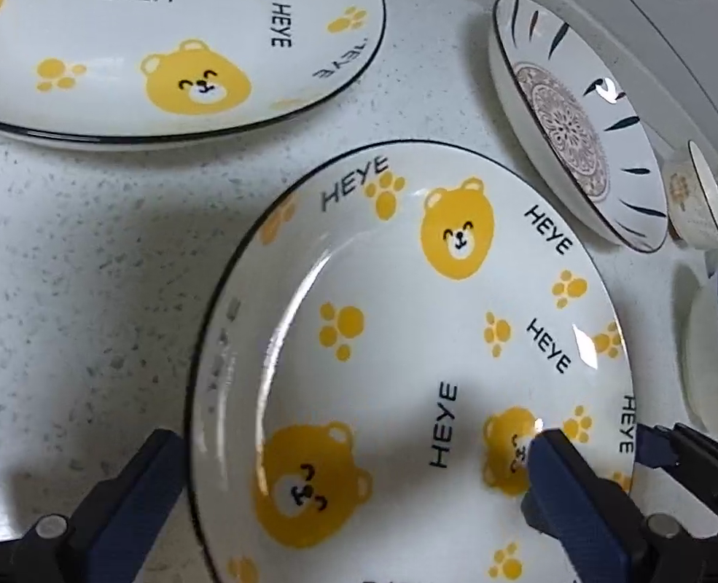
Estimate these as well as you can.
- Estimate, in the real 3D scene, the distance from the spot at [431, 451] to the spot at [392, 364]. Tell me briefly.
- Approximately 3.7cm.
- Figure out the depth difference between the striped plate near [577, 121] and the closer spot at [392, 364]
Answer in a sentence.
- I'd say 15.3cm.
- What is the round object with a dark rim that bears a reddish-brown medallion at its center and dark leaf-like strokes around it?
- It is a shallow dish or plate with a decorative pattern.
- Find the distance between the spot at [414, 135] and the camera. Tell me briefly.
- About 20.8cm from the camera.
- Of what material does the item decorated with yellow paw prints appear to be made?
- Glazed ceramic
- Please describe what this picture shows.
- The picture shows white dishes with yellow bear and paw-print designs, along with other patterned tableware, on a pale speckled surface, with dark gripper fingers visible at the lower edge.
- how far apart the spot at [106, 124] and the striped plate near [577, 121]
Tell me briefly.
- Somewhere around 33.6cm.
